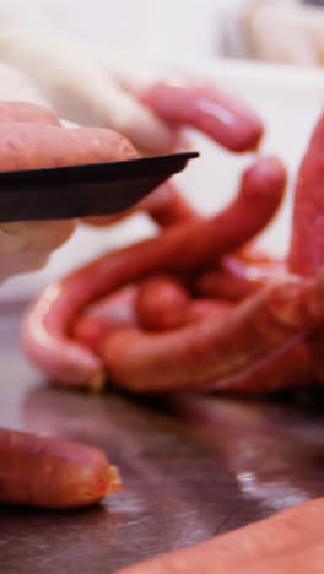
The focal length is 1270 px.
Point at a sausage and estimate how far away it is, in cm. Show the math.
Pixel: (139, 265)
Edges: (28, 353), (284, 174)
Size in pixels = √((284 - 28)² + (353 - 174)²) = 312 px
Physical size ≈ 15.0 cm
Depth = focal length · physical size / size in pixels = 1270 · 15.0 / 312 = 61.1 cm
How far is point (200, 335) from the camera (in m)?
0.532
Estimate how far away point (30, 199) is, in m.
0.423
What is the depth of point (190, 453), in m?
0.527
